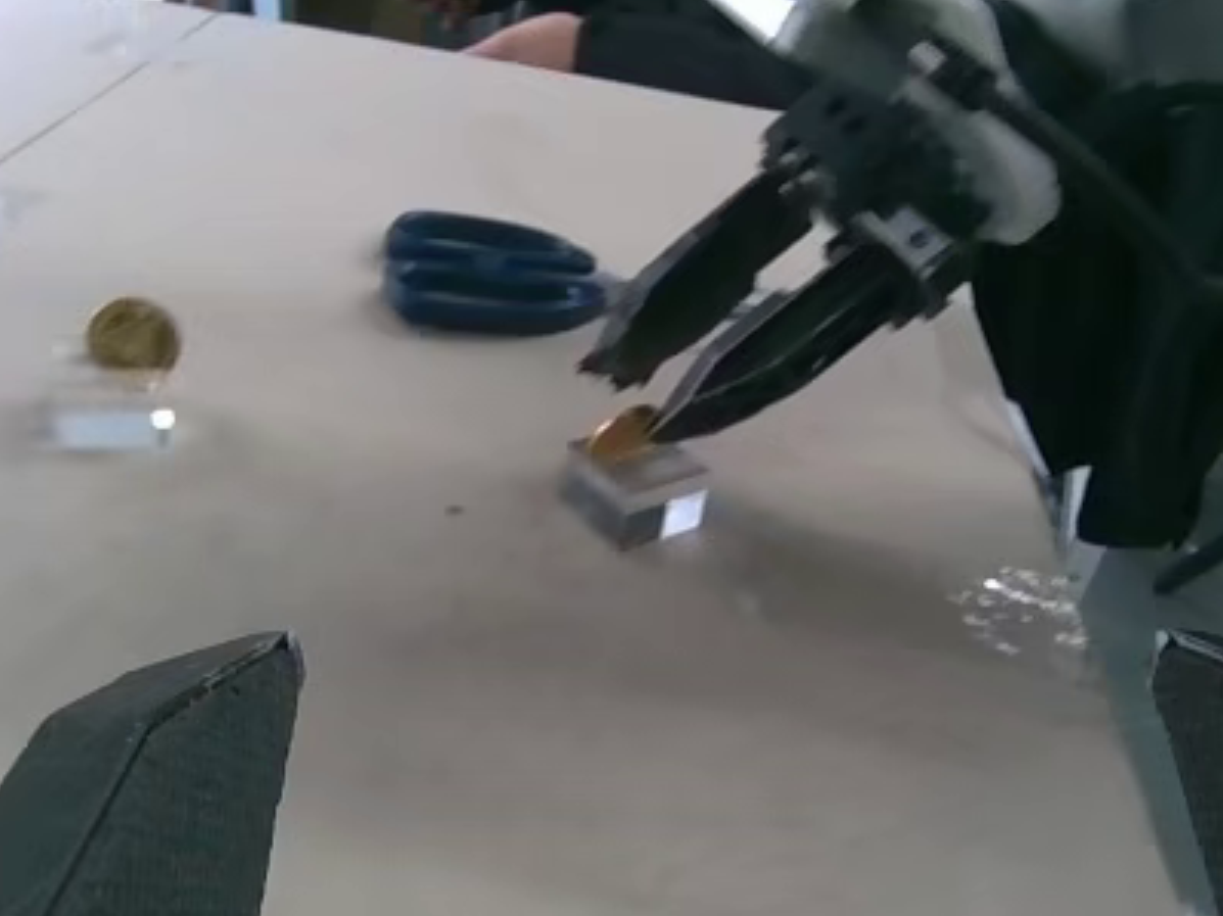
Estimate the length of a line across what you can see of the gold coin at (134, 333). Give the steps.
Real size ≈ 2.3 cm
Edge pixels: (87, 333), (176, 333)
Size in the image = 176 − 87 = 89 px
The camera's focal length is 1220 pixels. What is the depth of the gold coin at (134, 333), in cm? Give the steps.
Depth = focal length × real size / size in the image = 1220 × 2.3 / 89 = 31.5 cm
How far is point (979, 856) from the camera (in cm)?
24.4
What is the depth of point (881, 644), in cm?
29.6
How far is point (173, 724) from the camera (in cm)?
7.7
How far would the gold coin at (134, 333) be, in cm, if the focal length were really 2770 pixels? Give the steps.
Depth = focal length × real size / size in the image = 2770 × 2.3 / 89 = 71.6 cm
